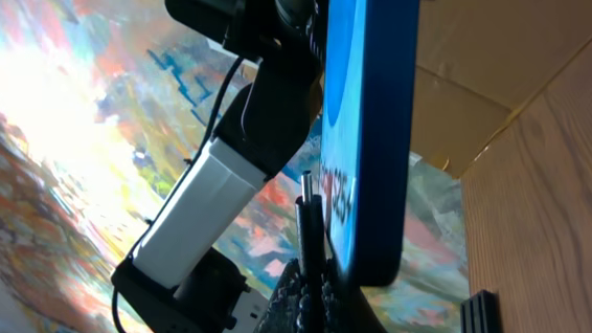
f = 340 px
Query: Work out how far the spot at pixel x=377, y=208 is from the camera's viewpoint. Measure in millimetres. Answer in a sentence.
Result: The distance from the camera to the spot at pixel x=377, y=208 is 50 mm.
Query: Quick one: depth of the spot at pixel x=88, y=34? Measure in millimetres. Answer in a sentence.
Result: Relative to the camera, the spot at pixel x=88, y=34 sits at a depth of 1034 mm.
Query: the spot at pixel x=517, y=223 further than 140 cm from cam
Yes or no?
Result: no
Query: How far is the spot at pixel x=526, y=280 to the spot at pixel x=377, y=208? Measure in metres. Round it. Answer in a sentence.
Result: As the crow flies, the spot at pixel x=526, y=280 to the spot at pixel x=377, y=208 is 0.56 m.
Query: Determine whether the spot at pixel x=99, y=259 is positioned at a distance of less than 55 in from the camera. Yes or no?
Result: no
